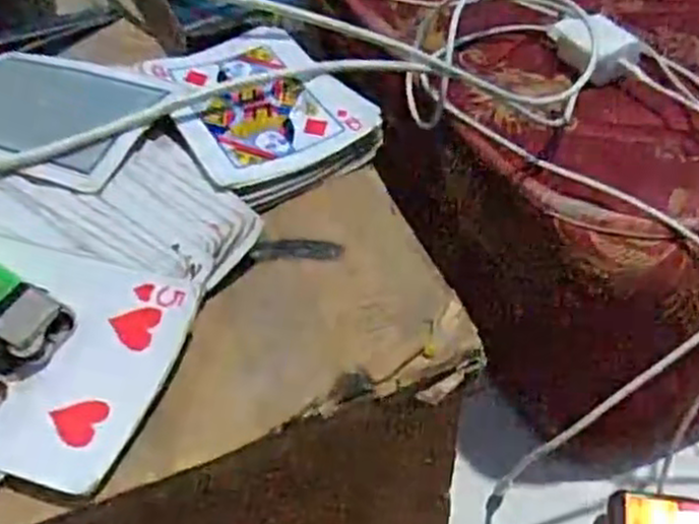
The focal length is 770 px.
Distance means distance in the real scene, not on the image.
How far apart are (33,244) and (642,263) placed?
12.61 inches

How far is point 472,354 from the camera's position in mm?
231

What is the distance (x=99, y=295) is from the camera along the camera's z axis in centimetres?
24.0

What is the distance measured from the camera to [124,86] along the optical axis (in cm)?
30.5

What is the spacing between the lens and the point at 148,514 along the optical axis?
1.611 ft

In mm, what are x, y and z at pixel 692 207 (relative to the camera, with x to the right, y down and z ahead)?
(208, -33, 438)

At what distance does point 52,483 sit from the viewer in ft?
0.686

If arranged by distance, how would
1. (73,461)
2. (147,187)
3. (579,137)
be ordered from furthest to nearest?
(579,137) > (147,187) > (73,461)

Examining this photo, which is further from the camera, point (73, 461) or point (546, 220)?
point (546, 220)

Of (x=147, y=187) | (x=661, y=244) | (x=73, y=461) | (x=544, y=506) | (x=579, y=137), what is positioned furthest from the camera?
(x=544, y=506)

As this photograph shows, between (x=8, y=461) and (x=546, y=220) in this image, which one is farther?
(x=546, y=220)

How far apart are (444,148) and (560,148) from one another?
2.94 inches

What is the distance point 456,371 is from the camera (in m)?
0.231

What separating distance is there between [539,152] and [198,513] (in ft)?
0.994

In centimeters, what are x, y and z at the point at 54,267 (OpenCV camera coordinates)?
(-8.7, 0.0, 24.8)

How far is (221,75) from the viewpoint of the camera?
31.8 cm

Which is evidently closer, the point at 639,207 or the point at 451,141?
the point at 639,207

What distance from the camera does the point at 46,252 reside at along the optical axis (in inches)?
9.95

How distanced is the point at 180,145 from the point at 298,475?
291mm

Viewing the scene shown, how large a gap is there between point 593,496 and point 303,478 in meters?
0.205

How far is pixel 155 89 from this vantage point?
0.302m

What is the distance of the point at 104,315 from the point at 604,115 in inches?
14.76

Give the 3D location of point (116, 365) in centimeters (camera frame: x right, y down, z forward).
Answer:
(-6.2, 2.7, 22.7)
